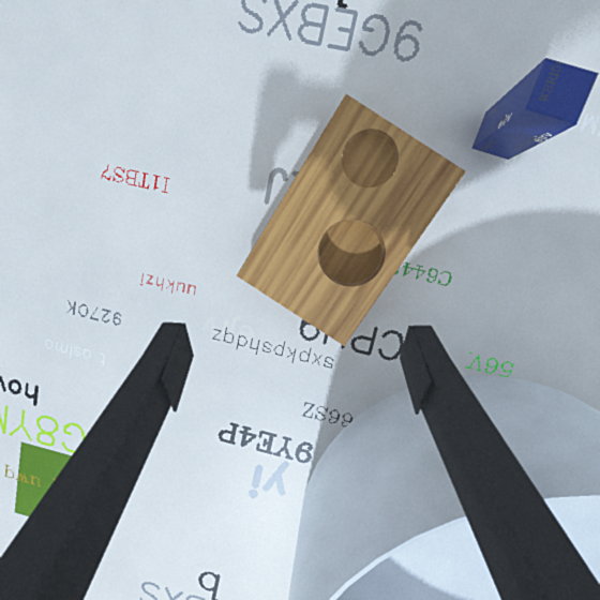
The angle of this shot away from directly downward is 10 degrees.
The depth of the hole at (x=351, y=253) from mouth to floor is 0.02 meters.
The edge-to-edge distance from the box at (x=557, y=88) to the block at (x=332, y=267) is 0.02 meters.
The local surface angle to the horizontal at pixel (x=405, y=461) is 90 degrees.
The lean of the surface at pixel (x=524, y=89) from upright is 0 degrees.
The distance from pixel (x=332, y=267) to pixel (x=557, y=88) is 0.12 meters.
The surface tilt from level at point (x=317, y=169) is 0 degrees.
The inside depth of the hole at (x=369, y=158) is 0.01 meters.
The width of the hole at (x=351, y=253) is 0.04 meters.
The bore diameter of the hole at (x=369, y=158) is 0.03 meters.
